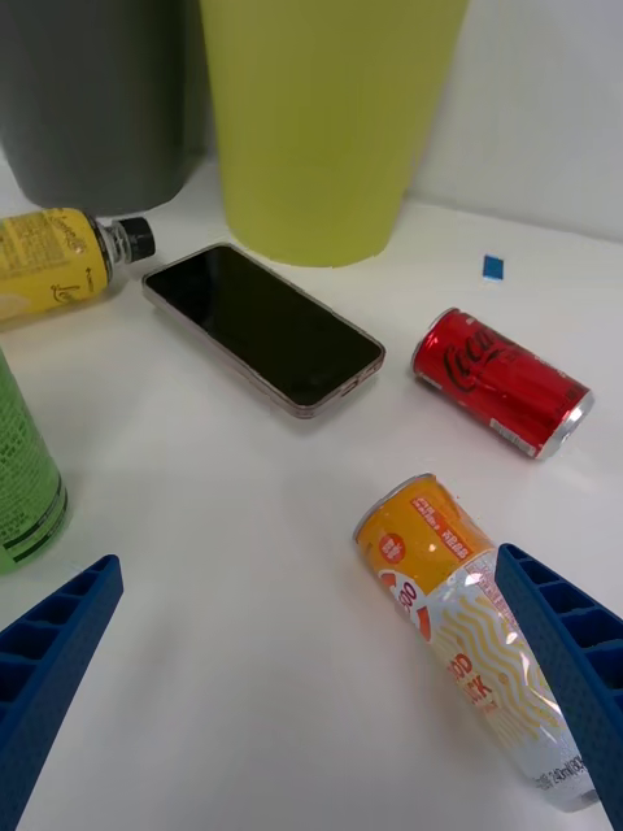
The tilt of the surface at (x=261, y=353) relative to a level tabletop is 0 degrees.
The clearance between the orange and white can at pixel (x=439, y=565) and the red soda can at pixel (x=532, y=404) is 8.8 centimetres.
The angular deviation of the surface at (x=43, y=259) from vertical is 31 degrees.
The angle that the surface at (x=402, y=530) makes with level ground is 38 degrees.
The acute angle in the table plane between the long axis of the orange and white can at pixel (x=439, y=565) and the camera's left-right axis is 57 degrees.
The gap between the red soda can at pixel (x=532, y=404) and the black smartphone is 2.6 centimetres.
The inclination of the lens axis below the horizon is 49 degrees.
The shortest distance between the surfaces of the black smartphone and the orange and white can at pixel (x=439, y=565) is 6.9 centimetres.
